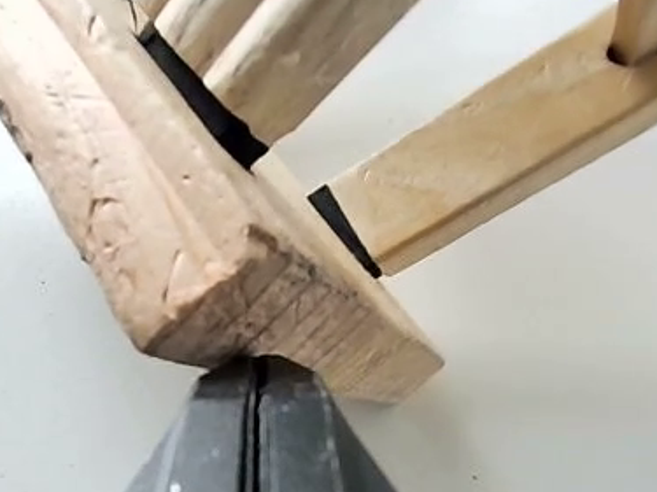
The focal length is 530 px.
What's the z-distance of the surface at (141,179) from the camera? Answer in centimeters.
Maybe 7.9 centimeters.
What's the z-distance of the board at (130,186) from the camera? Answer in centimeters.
Maybe 7.9 centimeters.
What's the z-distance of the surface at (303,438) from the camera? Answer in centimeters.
Maybe 6.5 centimeters.
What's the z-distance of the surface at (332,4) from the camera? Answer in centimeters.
Maybe 8.8 centimeters.
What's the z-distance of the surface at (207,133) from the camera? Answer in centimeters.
Maybe 9.0 centimeters.
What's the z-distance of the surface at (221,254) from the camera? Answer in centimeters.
Maybe 7.2 centimeters.
